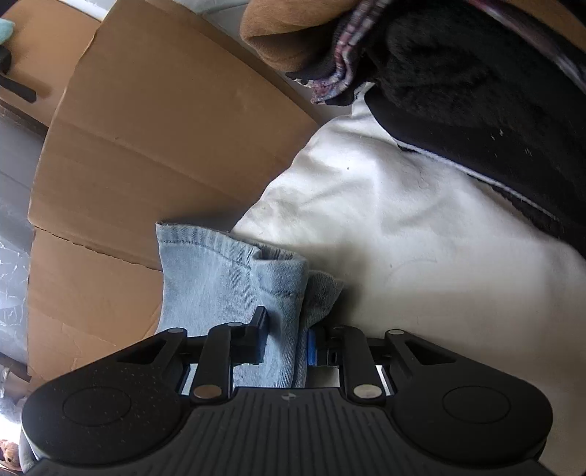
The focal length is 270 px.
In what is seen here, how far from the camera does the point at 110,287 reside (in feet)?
0.862

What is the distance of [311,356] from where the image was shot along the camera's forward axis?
10.5 cm

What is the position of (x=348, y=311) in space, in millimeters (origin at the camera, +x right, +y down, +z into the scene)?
(28, 30, 133)

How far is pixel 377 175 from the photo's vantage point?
0.149 meters

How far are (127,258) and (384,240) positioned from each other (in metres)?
0.239

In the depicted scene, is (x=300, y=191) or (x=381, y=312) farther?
(x=300, y=191)

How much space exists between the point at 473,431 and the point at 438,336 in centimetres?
6.4

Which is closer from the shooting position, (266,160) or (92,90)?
(92,90)

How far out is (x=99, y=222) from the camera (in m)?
0.205

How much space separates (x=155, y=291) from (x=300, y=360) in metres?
0.228

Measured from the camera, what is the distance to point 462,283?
98 millimetres

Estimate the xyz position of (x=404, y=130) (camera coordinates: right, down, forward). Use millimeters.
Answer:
(57, -61, 122)

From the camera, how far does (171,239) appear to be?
0.780 ft

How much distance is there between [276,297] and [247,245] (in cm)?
7.8

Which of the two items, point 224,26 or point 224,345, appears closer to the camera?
point 224,345

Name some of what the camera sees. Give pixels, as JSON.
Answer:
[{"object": "black fleecy garment", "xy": [475, 92]}]

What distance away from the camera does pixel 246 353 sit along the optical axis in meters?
0.095

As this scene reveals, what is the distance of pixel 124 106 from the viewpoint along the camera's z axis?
0.149m
